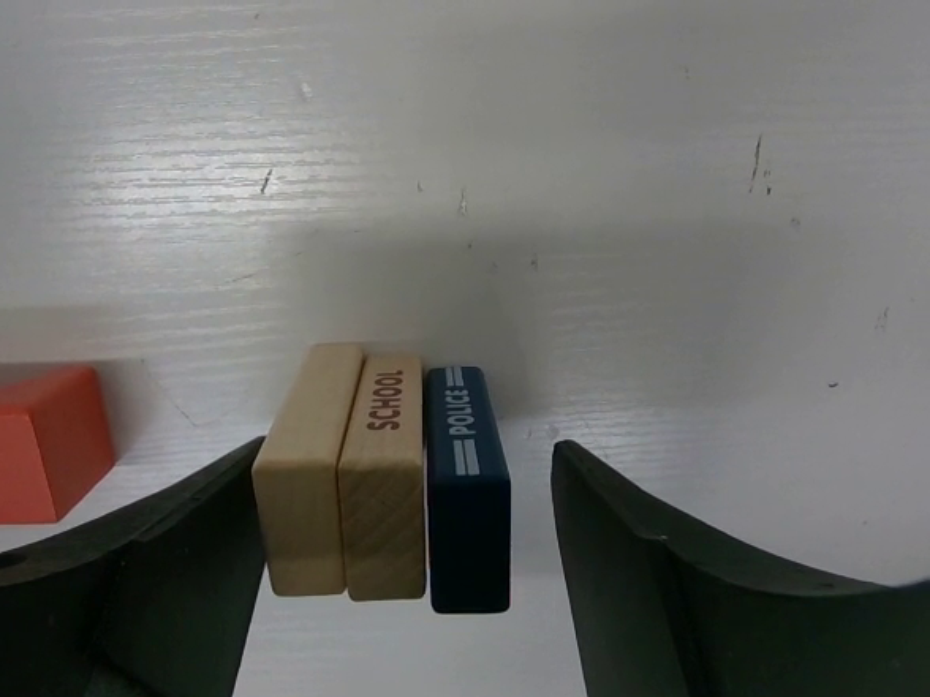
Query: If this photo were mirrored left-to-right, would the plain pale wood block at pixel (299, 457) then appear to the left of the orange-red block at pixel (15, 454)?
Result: Yes.
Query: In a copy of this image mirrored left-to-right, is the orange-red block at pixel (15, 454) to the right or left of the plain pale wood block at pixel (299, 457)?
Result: Right.
